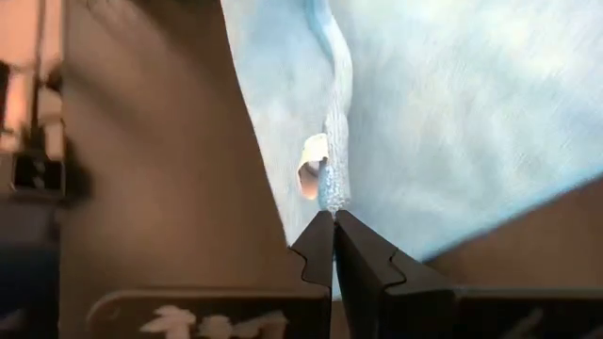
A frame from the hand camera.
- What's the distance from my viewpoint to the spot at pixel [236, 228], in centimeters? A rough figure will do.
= 23
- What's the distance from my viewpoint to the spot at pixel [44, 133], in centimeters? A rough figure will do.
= 34
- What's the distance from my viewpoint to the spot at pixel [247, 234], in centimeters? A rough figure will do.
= 22
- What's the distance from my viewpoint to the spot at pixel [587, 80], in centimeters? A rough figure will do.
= 15
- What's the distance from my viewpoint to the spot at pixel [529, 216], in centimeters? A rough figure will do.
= 16
